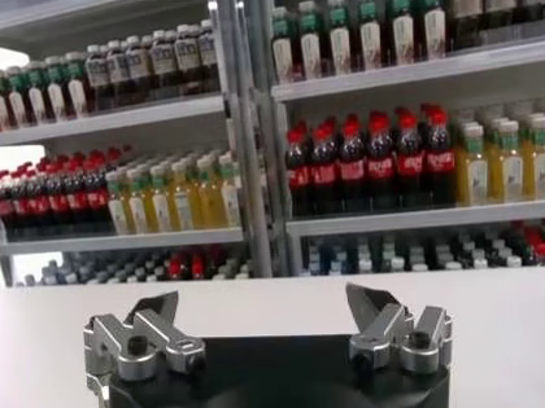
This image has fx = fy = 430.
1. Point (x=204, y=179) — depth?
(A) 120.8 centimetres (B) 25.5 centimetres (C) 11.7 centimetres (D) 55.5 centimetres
(A) 120.8 centimetres
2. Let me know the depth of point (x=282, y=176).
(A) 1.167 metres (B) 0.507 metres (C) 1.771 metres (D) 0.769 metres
(A) 1.167 metres
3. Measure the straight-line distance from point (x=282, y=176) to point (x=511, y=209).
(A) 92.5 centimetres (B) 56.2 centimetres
(B) 56.2 centimetres
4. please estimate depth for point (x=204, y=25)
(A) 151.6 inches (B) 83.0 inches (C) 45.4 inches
(C) 45.4 inches
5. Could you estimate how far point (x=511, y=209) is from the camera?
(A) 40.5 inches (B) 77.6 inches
(A) 40.5 inches
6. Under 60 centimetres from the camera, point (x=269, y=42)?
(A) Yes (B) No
(B) No
